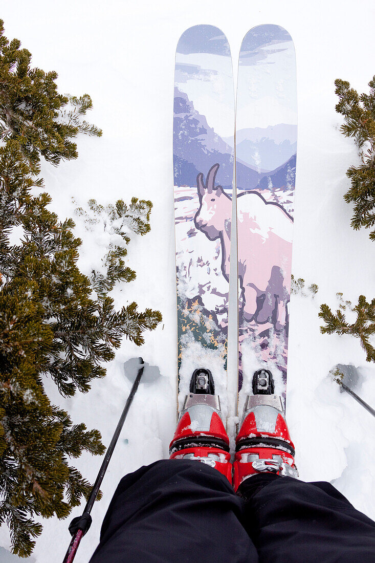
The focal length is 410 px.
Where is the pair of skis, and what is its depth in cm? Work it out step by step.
Pixel: (252, 193)
Endpoints: (233, 413), (255, 27)
Size in the image = √((255 − 233)² + (413 − 27)²) = 387 px
Actual size ≈ 91.4 cm
Distance = focal length × actual size ÷ size in the image = 410 × 91.4 ÷ 387 = 96.8 cm
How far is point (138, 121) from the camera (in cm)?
105.6
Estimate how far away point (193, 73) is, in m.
1.023
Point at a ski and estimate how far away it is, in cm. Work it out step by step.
Pixel: (203, 202)
Endpoints: (203, 25), (223, 416)
Size in the image = √((223 − 203)² + (416 − 25)²) = 392 px
Actual size ≈ 92.5 cm
Distance = focal length × actual size ÷ size in the image = 410 × 92.5 ÷ 392 = 96.7 cm
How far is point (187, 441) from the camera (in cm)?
75.6
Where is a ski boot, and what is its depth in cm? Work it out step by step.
Pixel: (263, 434)
Endpoints: (262, 472), (264, 369)
Size in the image = √((264 − 262)² + (472 − 369)²) = 103 px
Actual size ≈ 19.5 cm
Distance = focal length × actual size ÷ size in the image = 410 × 19.5 ÷ 103 = 77.6 cm
